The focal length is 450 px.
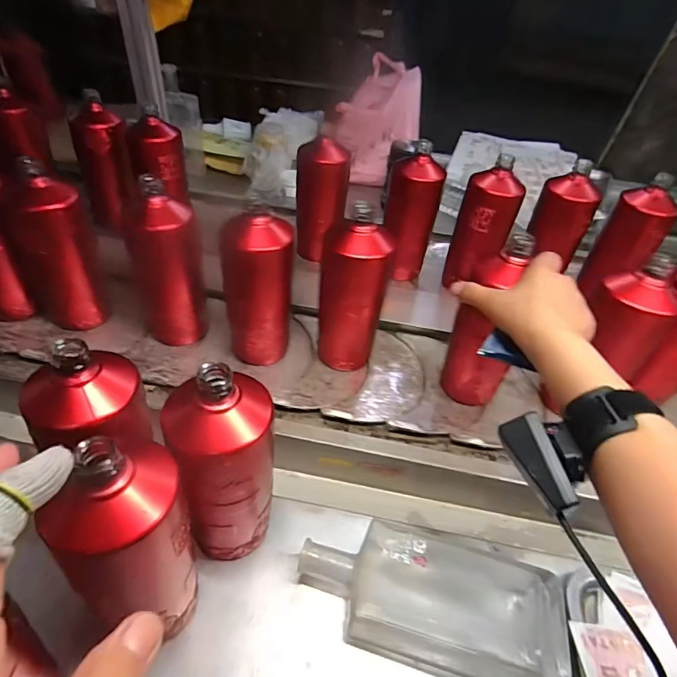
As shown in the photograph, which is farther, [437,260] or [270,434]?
[437,260]

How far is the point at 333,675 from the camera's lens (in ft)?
1.208

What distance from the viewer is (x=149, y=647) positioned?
0.176 m

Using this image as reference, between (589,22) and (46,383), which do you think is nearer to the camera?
(46,383)

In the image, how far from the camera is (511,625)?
1.250 feet

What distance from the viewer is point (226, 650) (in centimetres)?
36.8

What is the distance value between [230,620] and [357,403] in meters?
0.260

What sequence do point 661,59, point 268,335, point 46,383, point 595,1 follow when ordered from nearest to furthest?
point 46,383, point 268,335, point 661,59, point 595,1

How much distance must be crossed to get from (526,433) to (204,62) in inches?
75.55

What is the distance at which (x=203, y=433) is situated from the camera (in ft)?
1.062

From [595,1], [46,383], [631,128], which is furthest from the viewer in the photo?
[595,1]

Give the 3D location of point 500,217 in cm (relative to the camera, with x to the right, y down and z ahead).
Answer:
(23.4, -17.5, 64.8)

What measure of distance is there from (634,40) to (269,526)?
1565 mm

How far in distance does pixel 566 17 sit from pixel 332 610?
171.0 cm

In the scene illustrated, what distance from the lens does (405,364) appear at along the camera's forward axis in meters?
0.615

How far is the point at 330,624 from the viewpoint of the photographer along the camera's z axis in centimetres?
39.7

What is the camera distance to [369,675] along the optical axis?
373 mm

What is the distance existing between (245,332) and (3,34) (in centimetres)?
122.7

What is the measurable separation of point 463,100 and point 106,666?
1933 millimetres

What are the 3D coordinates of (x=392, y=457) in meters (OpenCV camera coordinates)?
(0.061, 0.135, 0.509)

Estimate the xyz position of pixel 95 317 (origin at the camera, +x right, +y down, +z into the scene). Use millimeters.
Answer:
(-328, -28, 607)

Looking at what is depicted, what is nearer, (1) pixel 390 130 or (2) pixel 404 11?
(1) pixel 390 130

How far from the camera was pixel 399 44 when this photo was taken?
172.1 centimetres
